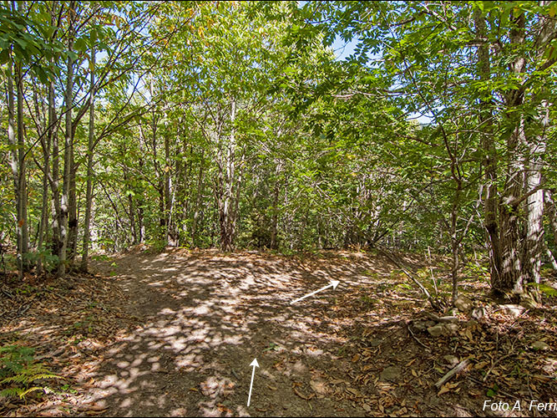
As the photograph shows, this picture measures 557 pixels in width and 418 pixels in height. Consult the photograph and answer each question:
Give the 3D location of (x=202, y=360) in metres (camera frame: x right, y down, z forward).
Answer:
(-1.03, 2.04, 3.70)

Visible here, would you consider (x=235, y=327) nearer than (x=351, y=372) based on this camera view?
No

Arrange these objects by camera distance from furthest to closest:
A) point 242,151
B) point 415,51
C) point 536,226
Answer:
1. point 242,151
2. point 536,226
3. point 415,51

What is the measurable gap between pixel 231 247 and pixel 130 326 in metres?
6.75

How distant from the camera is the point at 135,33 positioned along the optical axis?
580cm

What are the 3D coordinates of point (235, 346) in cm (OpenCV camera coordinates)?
(-66, 207, 415)

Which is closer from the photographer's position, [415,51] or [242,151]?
[415,51]

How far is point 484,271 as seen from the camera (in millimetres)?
5185

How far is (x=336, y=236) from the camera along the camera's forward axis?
17766mm

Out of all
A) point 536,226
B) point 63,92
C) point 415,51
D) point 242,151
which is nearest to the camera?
point 415,51

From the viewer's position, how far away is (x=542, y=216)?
446cm

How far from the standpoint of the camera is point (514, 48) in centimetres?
391

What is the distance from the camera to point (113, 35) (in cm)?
485

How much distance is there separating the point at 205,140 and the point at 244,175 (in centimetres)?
289

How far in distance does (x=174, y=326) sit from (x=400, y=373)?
3.43 metres

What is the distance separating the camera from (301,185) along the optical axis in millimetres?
7337

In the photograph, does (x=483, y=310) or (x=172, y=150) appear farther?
(x=172, y=150)

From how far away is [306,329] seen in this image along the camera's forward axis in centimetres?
486

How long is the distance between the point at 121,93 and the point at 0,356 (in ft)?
30.5

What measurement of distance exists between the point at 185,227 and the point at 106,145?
5.97 m

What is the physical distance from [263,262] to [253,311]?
3544 mm

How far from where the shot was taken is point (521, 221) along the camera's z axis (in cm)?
452

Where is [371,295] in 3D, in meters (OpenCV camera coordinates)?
(2.07, 1.94, 6.19)
